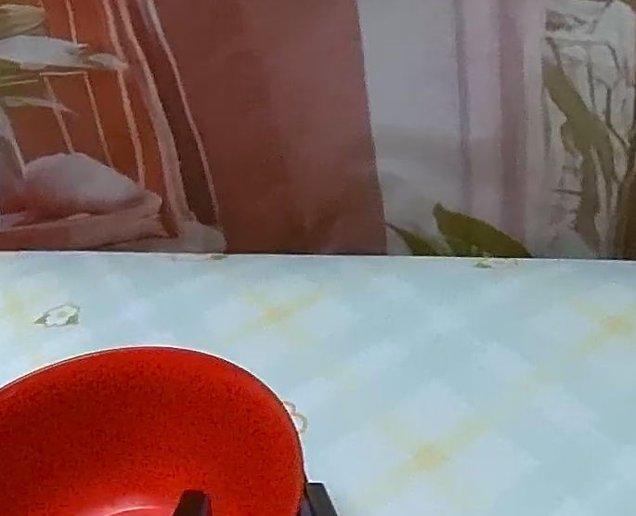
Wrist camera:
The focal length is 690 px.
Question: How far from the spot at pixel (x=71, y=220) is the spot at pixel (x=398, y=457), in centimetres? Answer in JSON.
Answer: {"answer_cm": 32.9}

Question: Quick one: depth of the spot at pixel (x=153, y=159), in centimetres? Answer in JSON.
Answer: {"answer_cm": 44.3}

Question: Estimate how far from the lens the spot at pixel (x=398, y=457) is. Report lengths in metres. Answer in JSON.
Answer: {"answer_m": 0.250}

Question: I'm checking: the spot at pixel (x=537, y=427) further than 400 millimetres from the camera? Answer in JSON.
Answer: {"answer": false}

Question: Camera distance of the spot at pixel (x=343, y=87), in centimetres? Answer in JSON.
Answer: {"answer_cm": 38.0}

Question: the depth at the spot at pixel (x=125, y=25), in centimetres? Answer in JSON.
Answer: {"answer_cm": 37.9}

